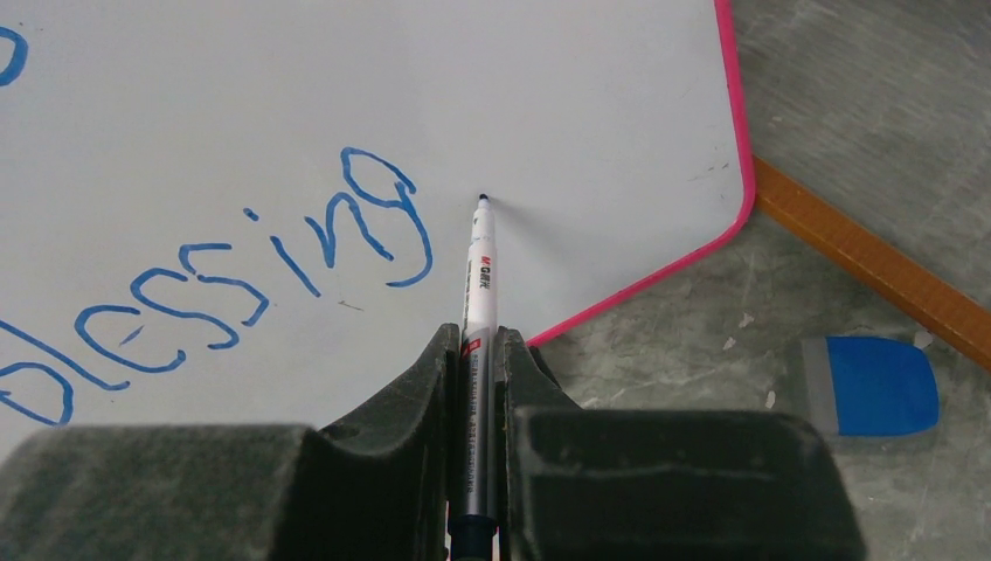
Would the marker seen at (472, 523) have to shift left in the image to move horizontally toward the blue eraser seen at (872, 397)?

no

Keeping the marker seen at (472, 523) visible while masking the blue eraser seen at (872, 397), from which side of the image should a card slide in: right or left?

right

